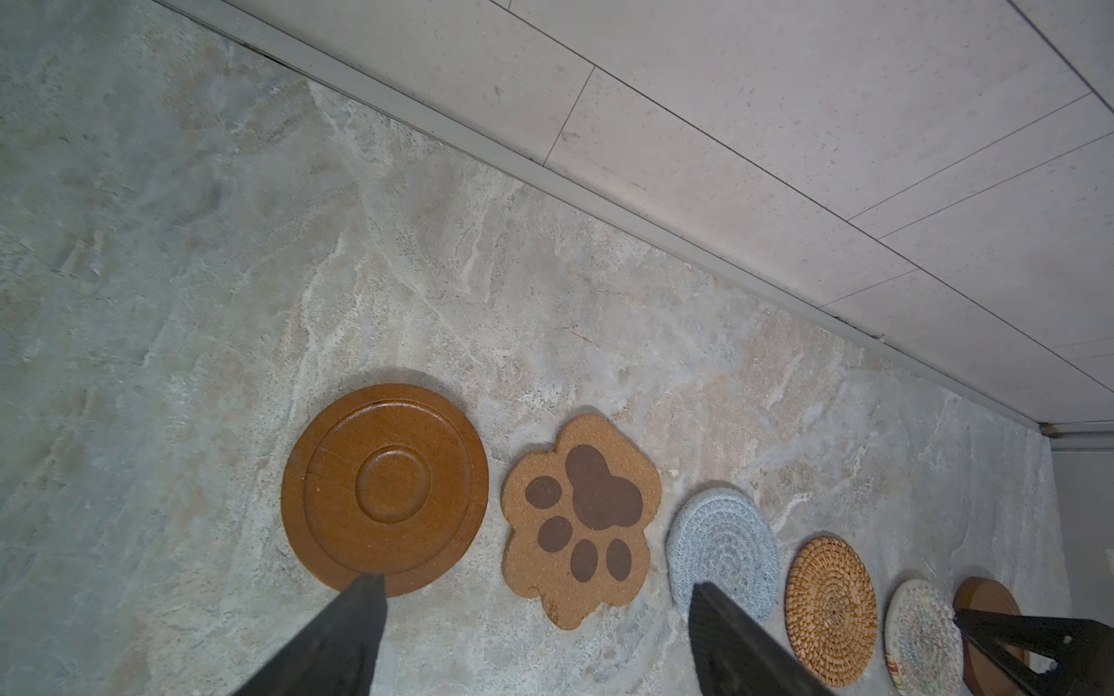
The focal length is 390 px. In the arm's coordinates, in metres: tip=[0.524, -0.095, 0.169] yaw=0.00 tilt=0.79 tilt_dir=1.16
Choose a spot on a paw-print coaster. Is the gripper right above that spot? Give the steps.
Paw-print coaster: at (579, 517)
Spot straight below the gripper: (447, 515)
Offset right in the image ≈ 0.088 m
Offset up in the image ≈ -0.005 m
Image right, in the arm's axes = (cos(yaw), sin(yaw)) = (cos(0.00), sin(0.00)) = (1.000, 0.000)
Image up, in the arm's axes = (-sin(yaw), cos(yaw)) = (0.000, 1.000)
Move = offset right × image right + offset up × image up = 0.088 × (1.000, 0.000) + (-0.005) × (0.000, 1.000) = (0.088, -0.005) m
Goal = tip + move = (0.524, -0.095) + (0.088, -0.005) = (0.612, -0.100) m
Distance to move = √(0.088² + (-0.005)²) = 0.088 m
Lined up (within 0.02 m)? 0.088 ≥ 0.02, so no
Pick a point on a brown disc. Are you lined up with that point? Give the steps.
Brown disc: at (386, 485)
Spot straight below the gripper: (447, 515)
Offset right in the image ≈ -0.036 m
Offset up in the image ≈ 0.017 m
Image right, in the arm's axes = (cos(yaw), sin(yaw)) = (cos(0.00), sin(0.00)) = (1.000, 0.000)
Image up, in the arm's axes = (-sin(yaw), cos(yaw)) = (0.000, 1.000)
Move = offset right × image right + offset up × image up = -0.036 × (1.000, 0.000) + 0.017 × (0.000, 1.000) = (-0.036, 0.017) m
Goal = tip + move = (0.524, -0.095) + (-0.036, 0.017) = (0.488, -0.078) m
Distance to move = √((-0.036)² + 0.017²) = 0.040 m
Lined up (within 0.02 m)? 0.040 ≥ 0.02, so no
